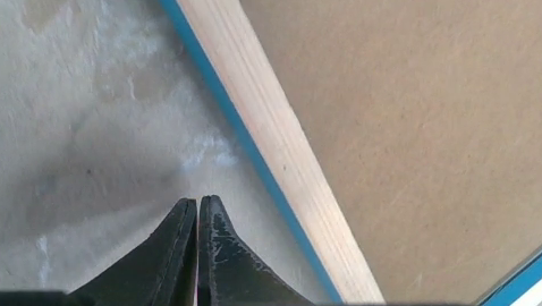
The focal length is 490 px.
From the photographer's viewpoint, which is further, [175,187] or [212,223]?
[175,187]

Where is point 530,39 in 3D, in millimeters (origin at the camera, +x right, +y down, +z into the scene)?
(99, -44, 194)

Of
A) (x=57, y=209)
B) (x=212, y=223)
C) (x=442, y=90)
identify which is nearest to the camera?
(x=212, y=223)

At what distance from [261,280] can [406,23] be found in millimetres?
115

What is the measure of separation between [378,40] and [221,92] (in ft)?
0.201

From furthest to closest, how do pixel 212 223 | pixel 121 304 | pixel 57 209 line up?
pixel 57 209, pixel 212 223, pixel 121 304

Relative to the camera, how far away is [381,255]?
0.205 metres

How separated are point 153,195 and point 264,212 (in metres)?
0.042

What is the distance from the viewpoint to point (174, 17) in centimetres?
12.7

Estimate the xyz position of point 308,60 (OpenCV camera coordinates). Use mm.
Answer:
(12, -30, 156)

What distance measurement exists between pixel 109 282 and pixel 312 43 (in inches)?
3.97

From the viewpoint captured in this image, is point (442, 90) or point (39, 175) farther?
point (442, 90)

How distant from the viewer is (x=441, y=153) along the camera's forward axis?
197 mm

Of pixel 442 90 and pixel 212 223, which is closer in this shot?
pixel 212 223

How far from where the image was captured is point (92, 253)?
0.492 ft

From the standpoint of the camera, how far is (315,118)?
165 millimetres

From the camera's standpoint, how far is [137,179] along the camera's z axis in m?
0.147

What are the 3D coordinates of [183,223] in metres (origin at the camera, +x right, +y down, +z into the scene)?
(-0.021, 0.017, 0.116)

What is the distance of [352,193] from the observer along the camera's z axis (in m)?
0.184

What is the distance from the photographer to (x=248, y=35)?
0.125 m

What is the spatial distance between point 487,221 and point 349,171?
85 millimetres

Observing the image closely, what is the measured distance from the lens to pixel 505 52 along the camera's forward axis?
19.1 cm

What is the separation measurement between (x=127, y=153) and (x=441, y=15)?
0.382ft
